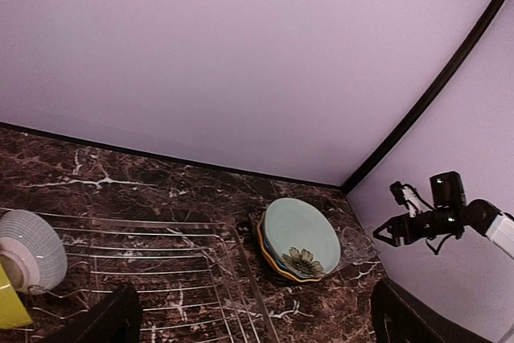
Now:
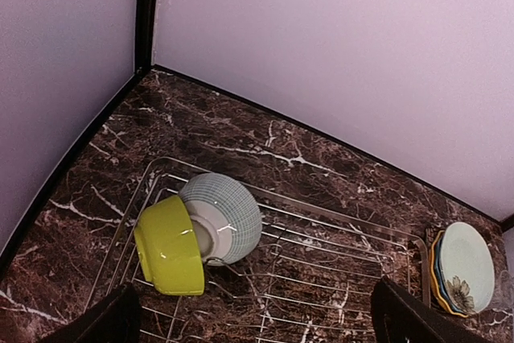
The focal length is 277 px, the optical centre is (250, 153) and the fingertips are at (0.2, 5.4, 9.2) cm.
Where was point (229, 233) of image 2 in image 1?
[33, 260]
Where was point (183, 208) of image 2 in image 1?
out of view
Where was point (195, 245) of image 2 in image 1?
[4, 276]
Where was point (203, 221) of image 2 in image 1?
[9, 254]
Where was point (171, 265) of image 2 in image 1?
out of view
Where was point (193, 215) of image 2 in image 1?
[1, 250]
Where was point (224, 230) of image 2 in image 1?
[27, 258]
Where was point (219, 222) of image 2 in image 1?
[22, 252]
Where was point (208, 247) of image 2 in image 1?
[20, 277]
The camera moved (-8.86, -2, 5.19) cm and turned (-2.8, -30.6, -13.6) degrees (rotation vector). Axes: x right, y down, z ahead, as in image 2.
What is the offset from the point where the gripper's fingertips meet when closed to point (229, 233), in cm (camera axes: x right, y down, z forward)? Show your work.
Same point in image 1: (33, 260)
Lens distortion: too large to triangulate
Depth by eye ≈ 27.0 cm
Right of the camera ≈ -2.1 cm
Down from the camera ≈ 8.1 cm
From the fingertips = (right, down, depth) - fingertips = (-2.1, 8.1, 27.0) - (0.2, 5.4, 9.2) = (-2.3, 2.7, 17.8) cm
Would the fingertips close on that exact spot? no
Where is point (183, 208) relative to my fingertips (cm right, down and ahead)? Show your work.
Same point in image 1: out of view, so can't triangulate
Depth by eye ≈ 25.1 cm
Right of the camera ≈ -6.3 cm
Down from the camera ≈ 5.1 cm
From the fingertips = (right, down, depth) - fingertips = (-6.3, 5.1, 25.1) - (0.2, 5.4, 9.2) = (-6.5, -0.3, 15.9) cm
Would the fingertips close on that exact spot? no
